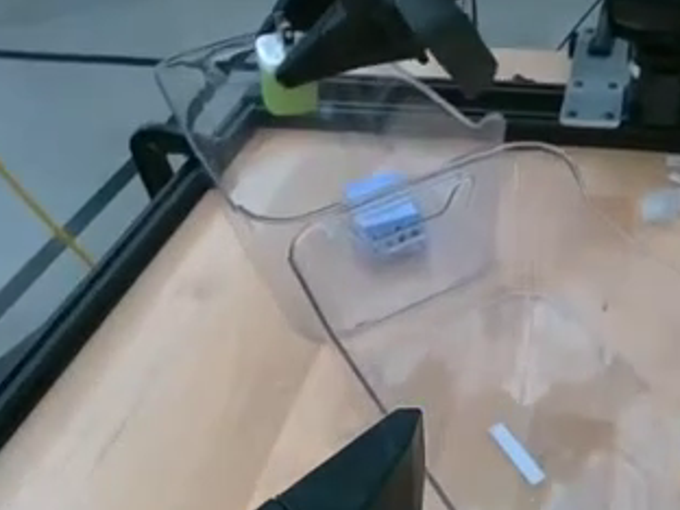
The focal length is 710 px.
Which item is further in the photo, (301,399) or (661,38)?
(661,38)

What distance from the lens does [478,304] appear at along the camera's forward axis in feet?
1.523

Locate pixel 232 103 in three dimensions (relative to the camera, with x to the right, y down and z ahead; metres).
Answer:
(-0.091, -0.133, 0.671)

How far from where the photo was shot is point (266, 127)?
27.22 inches

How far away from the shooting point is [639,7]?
0.488 meters

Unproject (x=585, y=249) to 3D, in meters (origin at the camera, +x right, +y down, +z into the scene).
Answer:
(0.174, -0.005, 0.484)

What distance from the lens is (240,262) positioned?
0.544 metres

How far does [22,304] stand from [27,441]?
1.676 meters

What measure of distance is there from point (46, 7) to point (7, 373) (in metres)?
3.571

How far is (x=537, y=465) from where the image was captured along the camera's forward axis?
0.362 m

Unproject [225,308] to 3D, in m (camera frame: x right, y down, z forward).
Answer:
(-0.075, 0.037, 0.508)

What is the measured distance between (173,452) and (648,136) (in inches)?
16.80

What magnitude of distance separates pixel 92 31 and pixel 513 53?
9.850ft

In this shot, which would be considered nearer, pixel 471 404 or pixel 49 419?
pixel 471 404

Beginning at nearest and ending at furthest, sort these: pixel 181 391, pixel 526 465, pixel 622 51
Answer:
1. pixel 526 465
2. pixel 181 391
3. pixel 622 51

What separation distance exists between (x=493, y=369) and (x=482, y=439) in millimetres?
51

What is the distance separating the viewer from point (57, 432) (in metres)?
0.452

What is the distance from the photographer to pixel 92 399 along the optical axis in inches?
18.37

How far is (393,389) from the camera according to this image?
0.425 m

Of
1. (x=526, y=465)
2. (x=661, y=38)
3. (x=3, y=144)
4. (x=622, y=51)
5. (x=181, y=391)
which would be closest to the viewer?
(x=526, y=465)

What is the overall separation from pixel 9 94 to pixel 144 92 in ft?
1.761

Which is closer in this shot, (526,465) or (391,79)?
(526,465)

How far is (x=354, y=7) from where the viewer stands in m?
0.364
